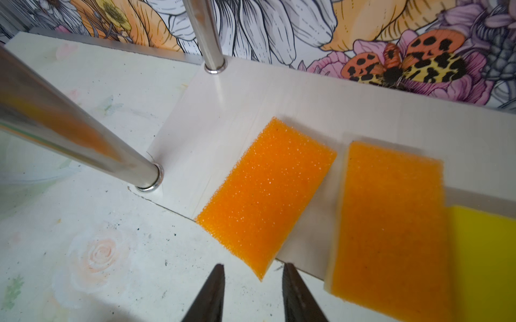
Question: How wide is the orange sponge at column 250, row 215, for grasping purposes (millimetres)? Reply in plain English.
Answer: The breadth of the orange sponge at column 250, row 215 is about 66 mm.

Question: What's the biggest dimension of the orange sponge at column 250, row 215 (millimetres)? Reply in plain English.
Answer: The estimate for the length of the orange sponge at column 250, row 215 is 112 mm.

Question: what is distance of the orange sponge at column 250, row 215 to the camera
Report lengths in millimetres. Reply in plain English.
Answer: The camera is separated from the orange sponge at column 250, row 215 by 144 mm.

